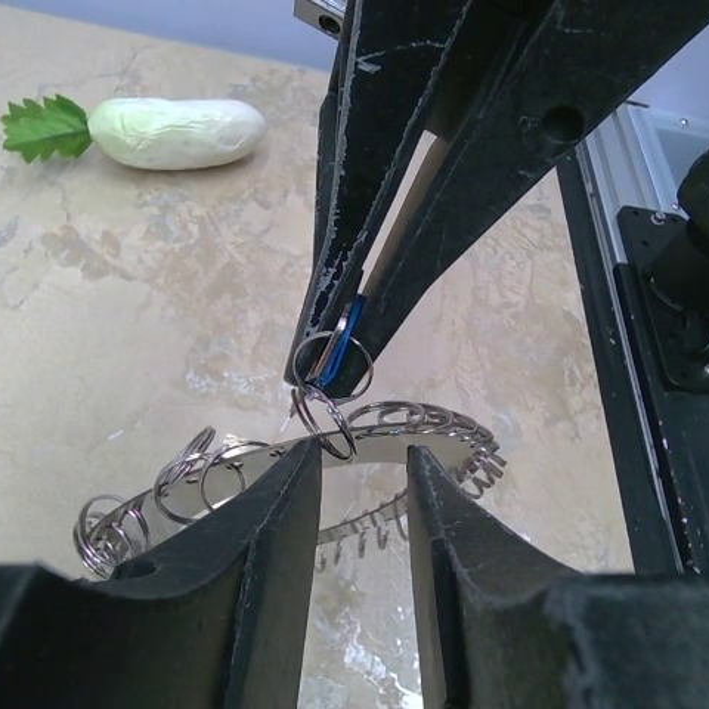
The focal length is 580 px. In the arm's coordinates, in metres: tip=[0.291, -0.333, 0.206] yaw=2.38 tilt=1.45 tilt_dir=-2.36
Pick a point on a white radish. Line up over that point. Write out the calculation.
White radish: pixel (146, 133)
Going straight down, the gripper lands at: (316, 610)
Error right in the picture ~ -0.150 m
Error up in the picture ~ 0.313 m
Picture right, in the arm's axes = (cos(yaw), sin(yaw)) = (cos(2.38), sin(2.38)) = (-0.724, 0.690)
Picture up, in the arm's axes = (-sin(yaw), cos(yaw)) = (-0.690, -0.724)
Move = error right * picture right + error up * picture up = -0.150 * (-0.724, 0.690) + 0.313 * (-0.690, -0.724) = (-0.107, -0.330) m
Goal = tip + move = (0.291, -0.333) + (-0.107, -0.330) = (0.184, -0.663) m
Length of the move = sqrt((-0.107)**2 + (-0.330)**2) = 0.347 m
Lined up before moving (within 0.02 m)? 0.347 >= 0.02, so no
